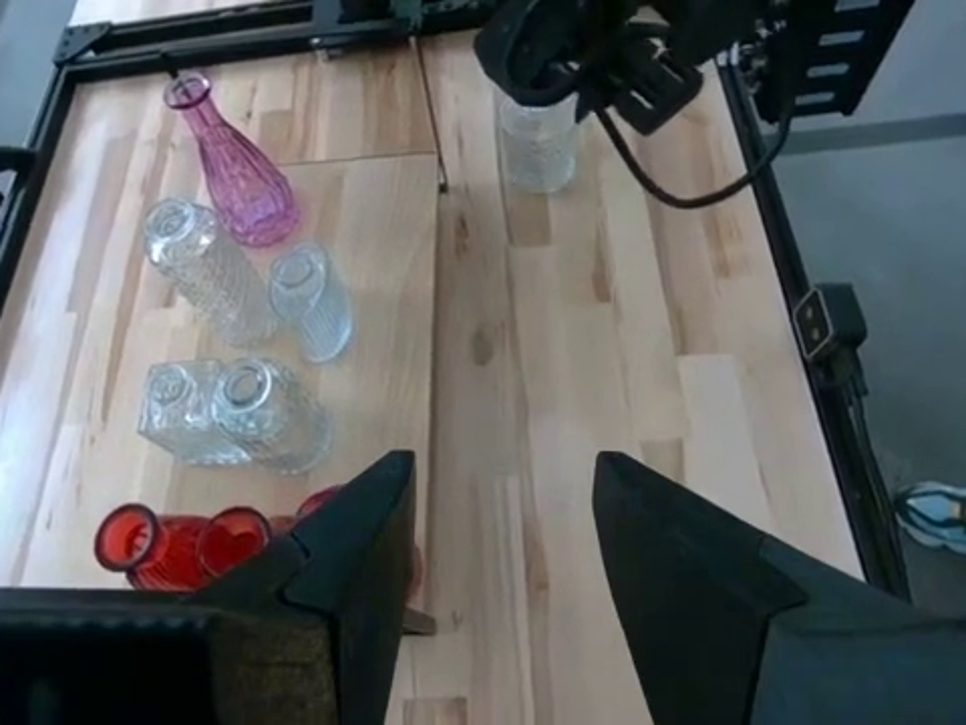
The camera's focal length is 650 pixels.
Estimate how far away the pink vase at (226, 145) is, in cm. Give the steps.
True size: about 15.1 cm
Opposite edges: (189, 71), (274, 242)
Size in the image = sqrt((274 - 189)^2 + (242 - 71)^2) = 191 px
Distance from the camera = focal length * true size / size in the image = 650 * 15.1 / 191 = 51.4 cm
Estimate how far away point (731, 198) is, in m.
0.583
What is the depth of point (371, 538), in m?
0.072
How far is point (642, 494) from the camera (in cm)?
8.7
